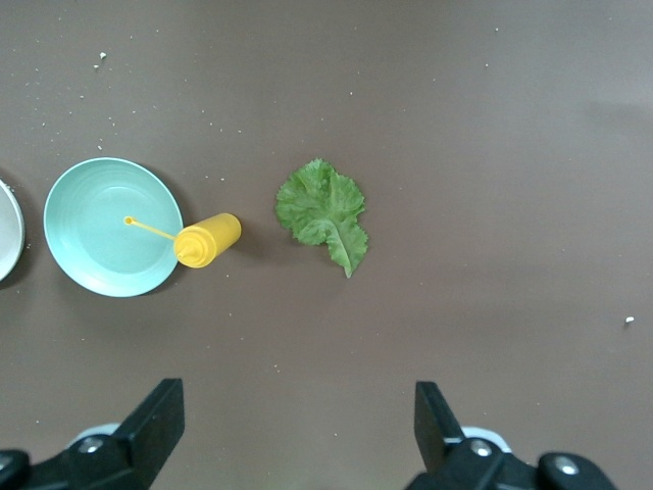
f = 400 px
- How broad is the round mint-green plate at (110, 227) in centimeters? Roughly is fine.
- I'd estimate 16 cm.
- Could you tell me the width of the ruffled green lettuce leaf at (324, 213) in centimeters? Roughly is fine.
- Around 15 cm, I'd say.
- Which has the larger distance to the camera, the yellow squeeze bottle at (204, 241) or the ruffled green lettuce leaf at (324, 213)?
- It's the ruffled green lettuce leaf.
